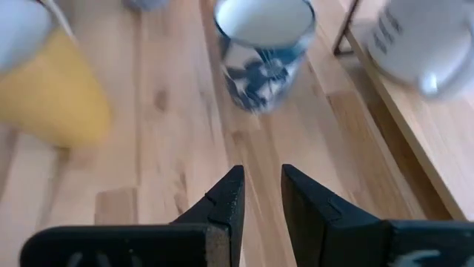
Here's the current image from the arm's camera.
Aligning the TCP with the blue-and-white patterned mug near (265,27) requires a shift to the right.
The axial distance from the jaws to the blue-and-white patterned mug near (265,27) is 16.8 centimetres.
